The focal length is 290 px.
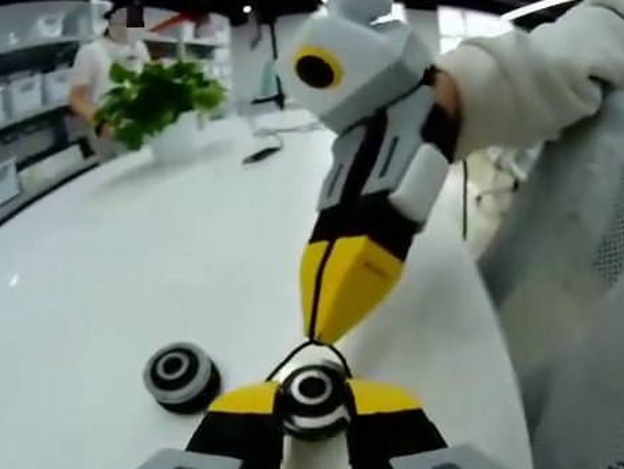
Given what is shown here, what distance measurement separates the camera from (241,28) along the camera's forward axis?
425.1cm

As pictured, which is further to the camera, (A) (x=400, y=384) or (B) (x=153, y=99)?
(B) (x=153, y=99)

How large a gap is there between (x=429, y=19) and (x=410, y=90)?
5.715m

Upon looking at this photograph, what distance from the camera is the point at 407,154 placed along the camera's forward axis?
0.388 ft

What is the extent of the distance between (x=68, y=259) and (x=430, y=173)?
426 mm

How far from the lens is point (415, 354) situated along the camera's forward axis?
0.160m

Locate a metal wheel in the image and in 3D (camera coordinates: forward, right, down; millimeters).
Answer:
(315, 394), at (124, 2, 74)

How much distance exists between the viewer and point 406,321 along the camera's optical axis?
18.5 centimetres

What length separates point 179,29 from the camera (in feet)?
8.602

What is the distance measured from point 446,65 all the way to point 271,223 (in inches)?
9.38

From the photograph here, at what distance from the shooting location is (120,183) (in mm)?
615

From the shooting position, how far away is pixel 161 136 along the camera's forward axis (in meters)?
0.655

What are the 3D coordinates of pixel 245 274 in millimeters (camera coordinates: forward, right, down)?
(246, -57, 34)

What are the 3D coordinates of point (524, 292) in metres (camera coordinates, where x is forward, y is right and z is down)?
(0.187, 0.169, 0.044)

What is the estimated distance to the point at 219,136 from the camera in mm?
1016

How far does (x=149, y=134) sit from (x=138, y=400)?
676mm

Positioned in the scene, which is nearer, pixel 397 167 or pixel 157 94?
pixel 397 167

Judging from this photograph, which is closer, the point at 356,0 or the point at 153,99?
the point at 356,0
